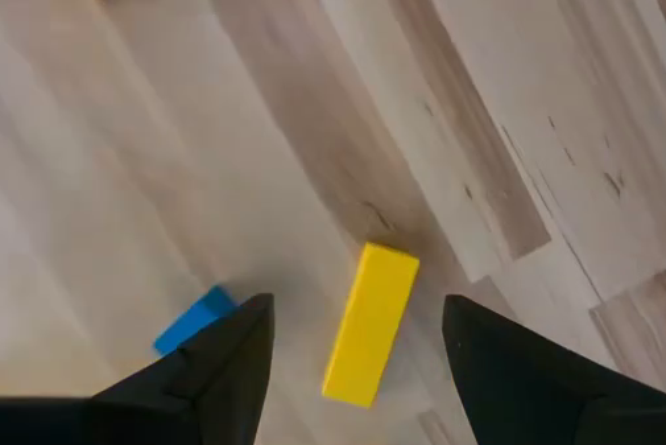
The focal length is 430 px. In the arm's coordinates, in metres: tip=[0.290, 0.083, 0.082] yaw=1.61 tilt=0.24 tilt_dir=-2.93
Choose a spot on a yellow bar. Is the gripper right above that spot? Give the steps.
Yellow bar: at (371, 324)
Going straight down, the gripper lands at: (358, 263)
Offset right in the picture ≈ 0.006 m
Offset up in the picture ≈ -0.027 m
Picture right, in the arm's axes = (cos(yaw), sin(yaw)) = (cos(1.61), sin(1.61)) = (-0.039, 0.999)
Picture up, in the arm's axes = (-sin(yaw), cos(yaw)) = (-0.999, -0.039)
Move = offset right · picture right + offset up · picture up = 0.006 · (-0.039, 0.999) + (-0.027) · (-0.999, -0.039) = (0.027, 0.007) m
Target = tip + move = (0.290, 0.083) + (0.027, 0.007) = (0.317, 0.090) m
Distance to move = √(0.027² + 0.007²) = 0.028 m
Lined up (within 0.02 m)? 0.028 ≥ 0.02, so no
